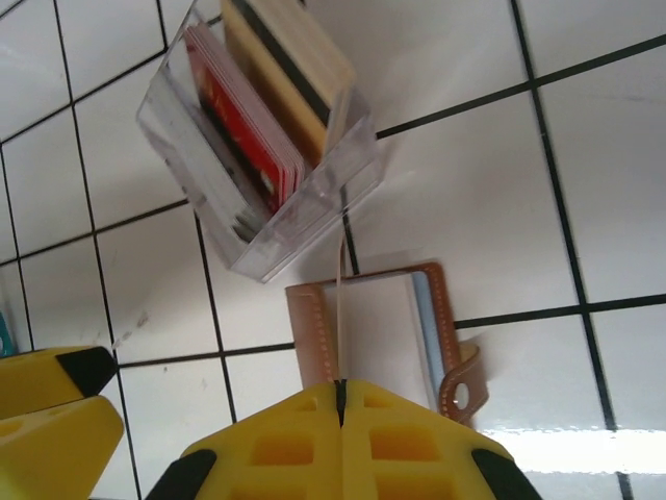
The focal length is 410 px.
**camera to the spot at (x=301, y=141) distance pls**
17.5 cm

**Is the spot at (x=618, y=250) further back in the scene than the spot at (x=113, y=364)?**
no

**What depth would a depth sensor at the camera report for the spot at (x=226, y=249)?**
19.7 cm

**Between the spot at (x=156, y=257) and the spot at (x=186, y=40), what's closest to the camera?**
the spot at (x=186, y=40)

